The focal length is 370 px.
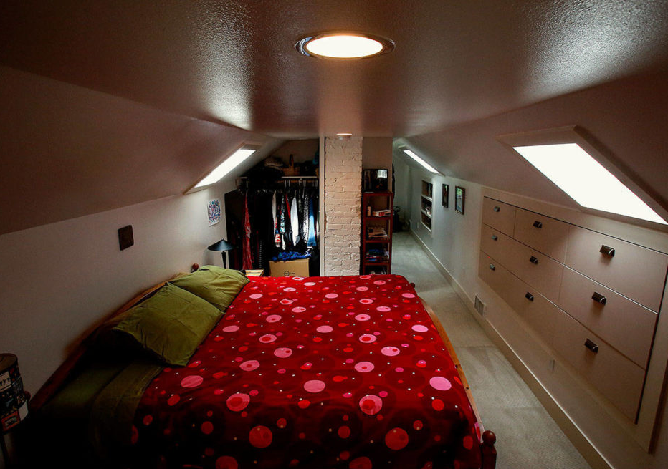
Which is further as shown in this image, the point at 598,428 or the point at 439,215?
the point at 439,215

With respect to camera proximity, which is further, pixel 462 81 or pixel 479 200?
pixel 479 200

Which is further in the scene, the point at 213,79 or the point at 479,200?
the point at 479,200

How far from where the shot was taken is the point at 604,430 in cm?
229

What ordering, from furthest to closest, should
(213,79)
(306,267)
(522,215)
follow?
(306,267) → (522,215) → (213,79)

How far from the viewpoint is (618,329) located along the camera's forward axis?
2156 millimetres

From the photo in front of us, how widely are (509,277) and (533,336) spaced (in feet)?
2.08

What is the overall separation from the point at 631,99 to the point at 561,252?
1699 mm

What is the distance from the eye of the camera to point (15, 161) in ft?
4.52

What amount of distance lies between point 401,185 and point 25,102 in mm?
8629

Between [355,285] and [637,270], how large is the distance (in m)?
2.19

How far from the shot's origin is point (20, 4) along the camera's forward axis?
1.90 ft

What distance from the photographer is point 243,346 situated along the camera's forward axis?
2582mm

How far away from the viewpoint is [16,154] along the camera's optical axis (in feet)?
4.42

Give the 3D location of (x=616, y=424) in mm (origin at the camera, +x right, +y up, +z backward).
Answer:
(1715, -1152, -2190)

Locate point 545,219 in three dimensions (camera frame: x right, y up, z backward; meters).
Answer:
(1.70, 0.12, -2.94)

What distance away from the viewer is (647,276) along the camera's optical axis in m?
1.97

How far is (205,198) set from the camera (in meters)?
4.31

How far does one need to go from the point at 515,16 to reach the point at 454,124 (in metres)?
2.21

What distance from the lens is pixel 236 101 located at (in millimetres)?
1639

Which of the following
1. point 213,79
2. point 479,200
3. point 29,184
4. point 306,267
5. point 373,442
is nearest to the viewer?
point 213,79

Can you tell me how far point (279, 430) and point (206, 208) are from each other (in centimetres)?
301

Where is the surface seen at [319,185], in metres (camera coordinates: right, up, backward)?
(-0.18, 0.64, -4.84)
